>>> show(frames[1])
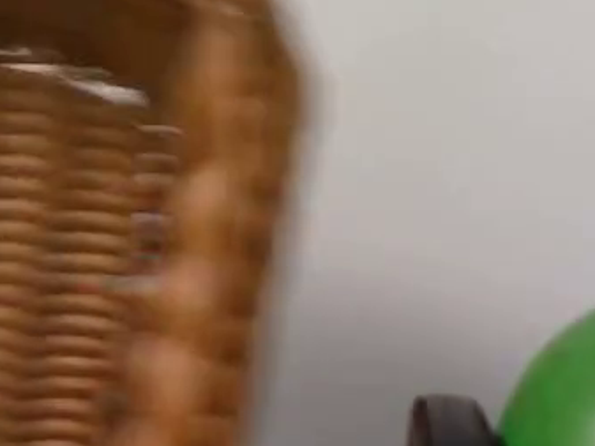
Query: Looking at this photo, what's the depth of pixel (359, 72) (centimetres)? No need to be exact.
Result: 37 cm
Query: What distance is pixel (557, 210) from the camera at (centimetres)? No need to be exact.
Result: 36 cm
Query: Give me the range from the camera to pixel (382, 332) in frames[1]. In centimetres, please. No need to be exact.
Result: 35 cm
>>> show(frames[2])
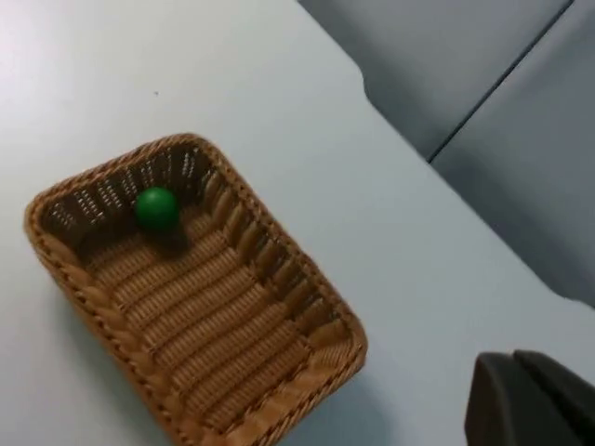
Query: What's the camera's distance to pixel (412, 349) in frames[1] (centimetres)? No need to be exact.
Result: 35 cm
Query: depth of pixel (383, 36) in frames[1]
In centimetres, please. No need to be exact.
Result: 38 cm
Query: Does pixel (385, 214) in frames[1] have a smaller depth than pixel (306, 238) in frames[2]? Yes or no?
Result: yes
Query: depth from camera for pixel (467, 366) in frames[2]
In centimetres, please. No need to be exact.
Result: 62 cm
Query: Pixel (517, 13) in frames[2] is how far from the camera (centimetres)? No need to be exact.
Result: 63 cm
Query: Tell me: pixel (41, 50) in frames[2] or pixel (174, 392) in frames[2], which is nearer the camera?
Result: pixel (174, 392) in frames[2]
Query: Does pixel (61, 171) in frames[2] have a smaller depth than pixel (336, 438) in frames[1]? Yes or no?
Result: no
